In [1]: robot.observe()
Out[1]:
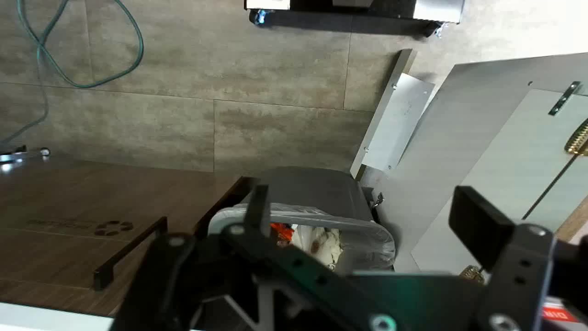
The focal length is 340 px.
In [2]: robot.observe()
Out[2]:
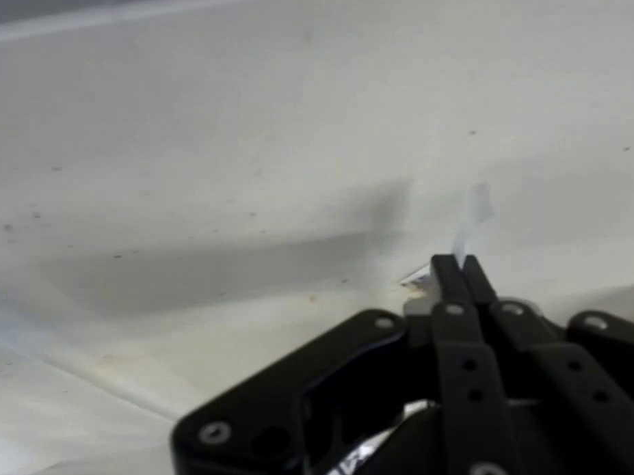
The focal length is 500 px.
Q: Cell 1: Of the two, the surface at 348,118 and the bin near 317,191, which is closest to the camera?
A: the bin near 317,191
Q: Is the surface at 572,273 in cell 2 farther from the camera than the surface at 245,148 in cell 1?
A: no
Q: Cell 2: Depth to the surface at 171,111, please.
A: ~14.1 centimeters
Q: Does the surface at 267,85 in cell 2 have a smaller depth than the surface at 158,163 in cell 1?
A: yes
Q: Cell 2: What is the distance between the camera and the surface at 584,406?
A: ~8.2 centimeters
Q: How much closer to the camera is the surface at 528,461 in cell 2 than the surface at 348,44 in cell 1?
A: 98.6 centimeters
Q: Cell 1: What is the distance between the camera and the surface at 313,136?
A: ~116.9 centimeters
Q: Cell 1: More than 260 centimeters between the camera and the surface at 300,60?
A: no
